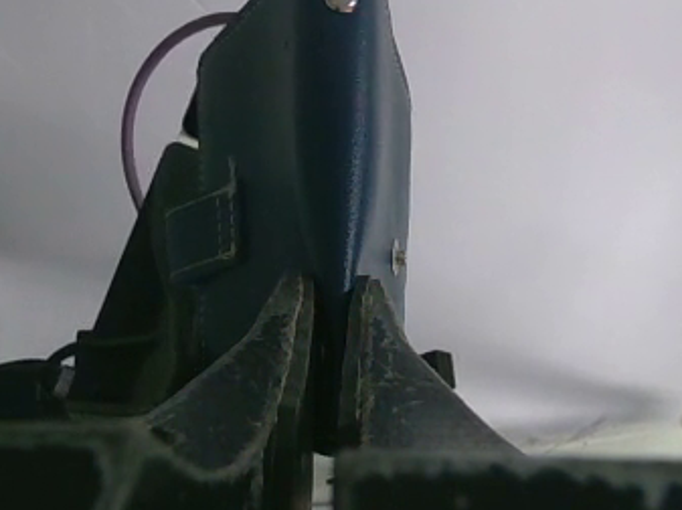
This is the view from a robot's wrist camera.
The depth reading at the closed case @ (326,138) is 0.15 m.
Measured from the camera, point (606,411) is 1.01 m away.
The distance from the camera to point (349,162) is 0.15 m.
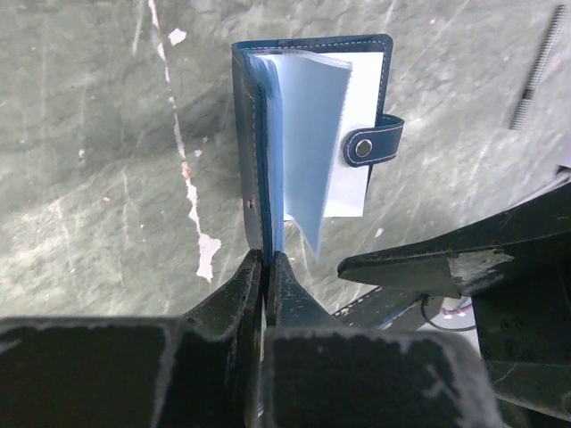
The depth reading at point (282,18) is 0.20 m.
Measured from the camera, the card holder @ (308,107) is 0.15 m away.
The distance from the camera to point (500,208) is 0.49 m.
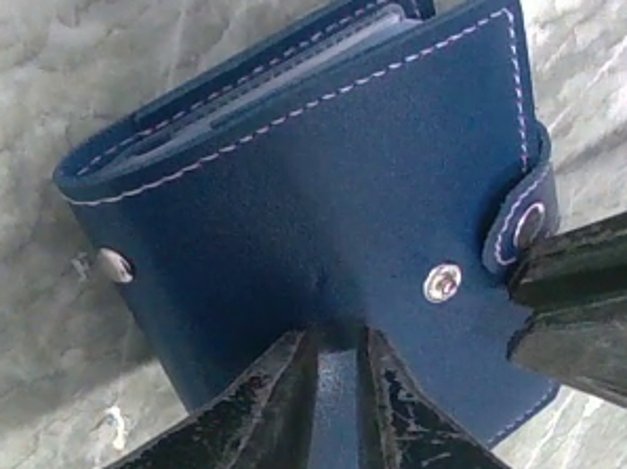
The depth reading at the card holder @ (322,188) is 0.13 m.
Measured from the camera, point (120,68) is 0.13 m away.
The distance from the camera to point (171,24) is 0.13 m.
